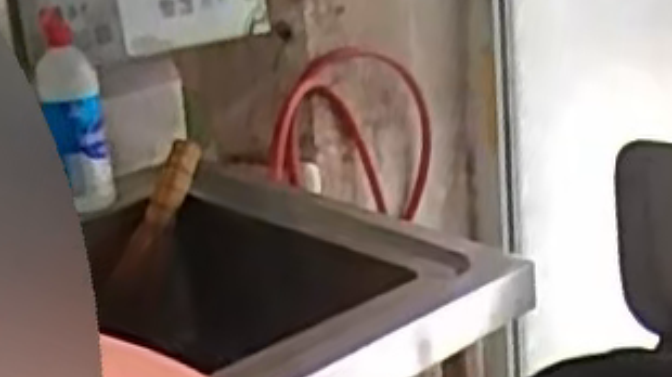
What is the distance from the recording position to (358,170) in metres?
1.872

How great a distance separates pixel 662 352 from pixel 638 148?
315 mm

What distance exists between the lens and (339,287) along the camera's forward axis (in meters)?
1.376

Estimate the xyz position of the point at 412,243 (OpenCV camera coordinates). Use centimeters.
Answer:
(7.7, 5.5, 129.8)

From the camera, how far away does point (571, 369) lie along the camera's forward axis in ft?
4.919

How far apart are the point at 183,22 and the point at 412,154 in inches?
18.63

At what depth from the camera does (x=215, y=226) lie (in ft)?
4.936

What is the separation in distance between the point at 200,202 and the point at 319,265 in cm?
20.5

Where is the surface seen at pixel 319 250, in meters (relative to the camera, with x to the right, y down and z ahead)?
(-0.015, 0.064, 1.375)

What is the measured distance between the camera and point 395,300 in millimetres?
1233

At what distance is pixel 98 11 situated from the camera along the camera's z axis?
153.4 centimetres

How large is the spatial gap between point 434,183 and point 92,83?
0.675 m

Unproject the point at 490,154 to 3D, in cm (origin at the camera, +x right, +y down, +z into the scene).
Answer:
(23.3, -5.0, 195.6)

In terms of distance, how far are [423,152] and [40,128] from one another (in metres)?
0.607

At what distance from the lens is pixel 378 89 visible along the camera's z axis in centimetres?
189.8

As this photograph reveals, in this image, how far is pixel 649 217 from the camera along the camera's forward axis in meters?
1.619

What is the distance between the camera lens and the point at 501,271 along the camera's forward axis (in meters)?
1.219
